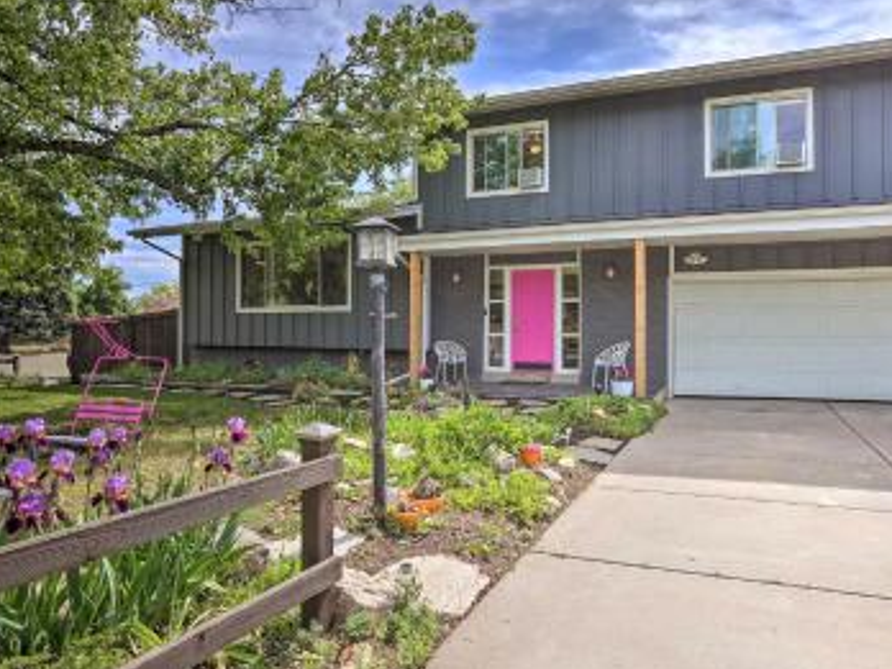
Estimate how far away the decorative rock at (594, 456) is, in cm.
619.9
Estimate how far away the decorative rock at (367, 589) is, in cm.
302.0
